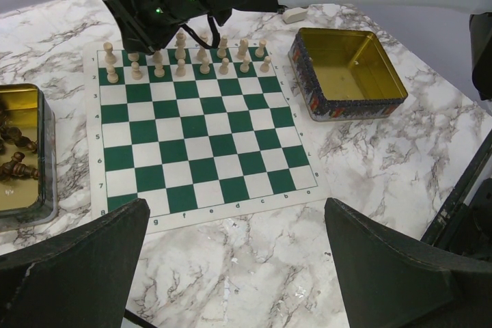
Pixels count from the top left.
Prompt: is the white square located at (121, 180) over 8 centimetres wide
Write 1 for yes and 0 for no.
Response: 0

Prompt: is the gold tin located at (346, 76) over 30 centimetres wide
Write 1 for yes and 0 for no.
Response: 0

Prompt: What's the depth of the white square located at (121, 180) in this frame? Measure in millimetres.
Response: Estimated at 394 millimetres.

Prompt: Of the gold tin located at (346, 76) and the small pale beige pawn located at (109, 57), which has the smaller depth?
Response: The small pale beige pawn, I think.

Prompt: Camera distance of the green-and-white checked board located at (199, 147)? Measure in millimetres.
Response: Somewhere near 442 millimetres.

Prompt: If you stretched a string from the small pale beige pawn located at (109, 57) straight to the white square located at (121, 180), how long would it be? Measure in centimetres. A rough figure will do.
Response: It's about 21 centimetres.

